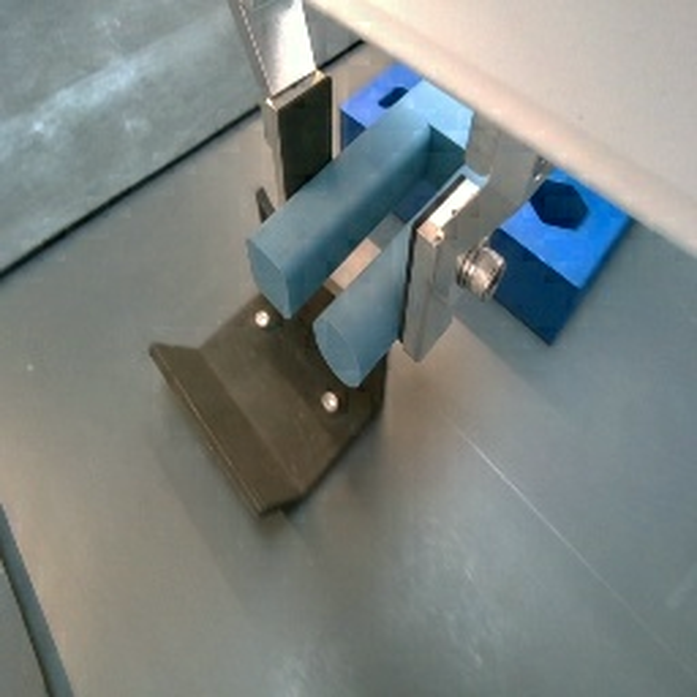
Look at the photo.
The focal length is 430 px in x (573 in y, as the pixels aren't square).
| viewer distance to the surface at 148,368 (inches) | 12.5 |
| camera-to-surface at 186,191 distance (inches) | 16.0 |
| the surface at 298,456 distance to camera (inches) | 10.9 |
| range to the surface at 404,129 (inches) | 6.2 |
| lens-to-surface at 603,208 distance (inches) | 12.1 |
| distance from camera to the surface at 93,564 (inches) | 10.1 |
